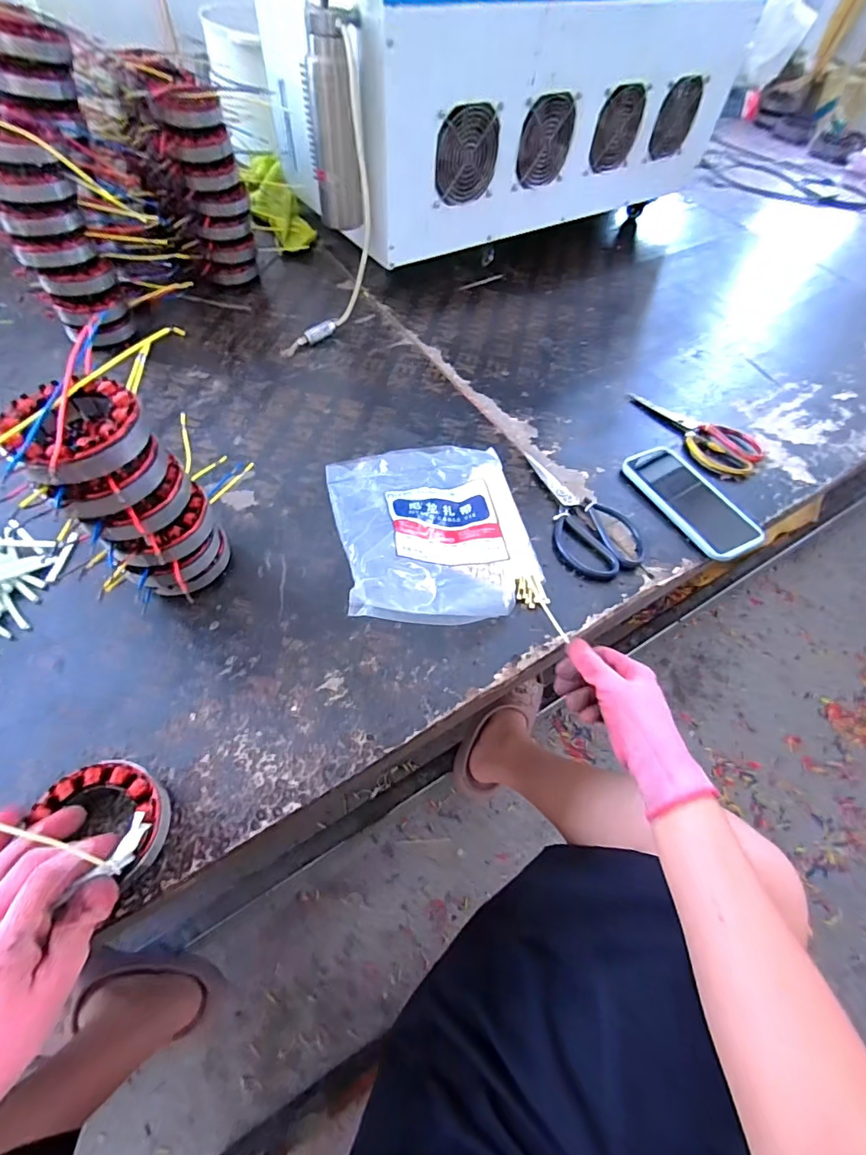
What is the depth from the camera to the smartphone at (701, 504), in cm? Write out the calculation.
Edge pixels: (637, 453), (747, 554)
Real span parallel to the image plane ~ 17.9 cm
Apparent span = sqrt((747 - 637)**2 + (554 - 453)**2) = 149 px
Focal length ~ 490 px
Depth = focal length * real span / apparent span = 490 * 17.9 / 149 = 58.9 cm
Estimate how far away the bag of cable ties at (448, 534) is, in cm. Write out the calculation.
Edge pixels: (337, 532), (527, 533)
Real span parallel to the image plane ~ 19.9 cm
Apparent span = sqrt((527 - 337)**2 + (533 - 532)**2) = 190 px
Depth = focal length * real span / apparent span = 490 * 19.9 / 190 = 51.3 cm
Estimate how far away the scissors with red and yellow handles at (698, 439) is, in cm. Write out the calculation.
Edge pixels: (630, 401), (761, 447)
Real span parallel to the image plane ~ 18.9 cm
Apparent span = sqrt((761 - 630)**2 + (447 - 401)**2) = 139 px
Depth = focal length * real span / apparent span = 490 * 18.9 / 139 = 66.6 cm
